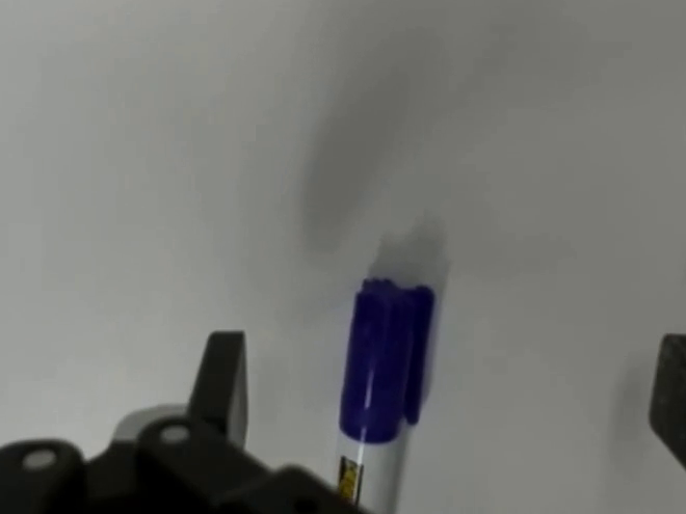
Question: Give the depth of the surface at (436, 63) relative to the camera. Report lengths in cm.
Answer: 16.6 centimetres

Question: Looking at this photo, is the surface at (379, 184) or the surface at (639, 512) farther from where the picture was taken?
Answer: the surface at (639, 512)

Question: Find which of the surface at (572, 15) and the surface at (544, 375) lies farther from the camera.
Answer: the surface at (544, 375)

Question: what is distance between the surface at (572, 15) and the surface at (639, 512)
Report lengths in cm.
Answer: 13.1 centimetres

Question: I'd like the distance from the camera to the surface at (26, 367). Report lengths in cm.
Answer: 19.6 centimetres

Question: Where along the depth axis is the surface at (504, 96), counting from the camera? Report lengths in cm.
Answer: 16.8 centimetres

